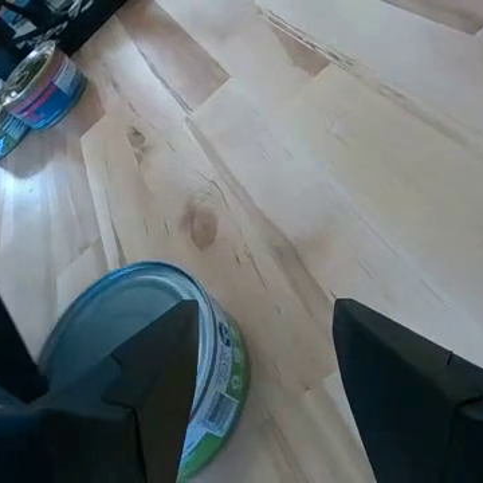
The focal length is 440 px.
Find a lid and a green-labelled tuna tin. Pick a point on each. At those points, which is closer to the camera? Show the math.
Lid: pixel (34, 62), depth ≈ 44.5 cm
Green-labelled tuna tin: pixel (141, 289), depth ≈ 17.9 cm
Depths: 17.9 < 44.5
Closer: green-labelled tuna tin
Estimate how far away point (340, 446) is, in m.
0.142
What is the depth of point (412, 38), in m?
0.216
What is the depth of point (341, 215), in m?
0.188
